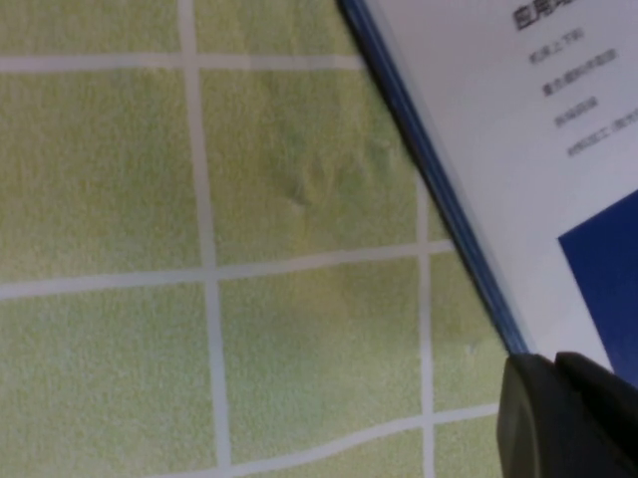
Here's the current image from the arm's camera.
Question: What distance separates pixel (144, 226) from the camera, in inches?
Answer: 4.7 in.

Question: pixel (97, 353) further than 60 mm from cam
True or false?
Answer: True.

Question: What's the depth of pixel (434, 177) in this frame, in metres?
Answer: 0.136 m.

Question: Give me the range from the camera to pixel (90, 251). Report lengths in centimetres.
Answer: 11.7 cm.

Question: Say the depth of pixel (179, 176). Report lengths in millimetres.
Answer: 119 mm.

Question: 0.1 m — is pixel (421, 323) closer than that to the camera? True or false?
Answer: False.

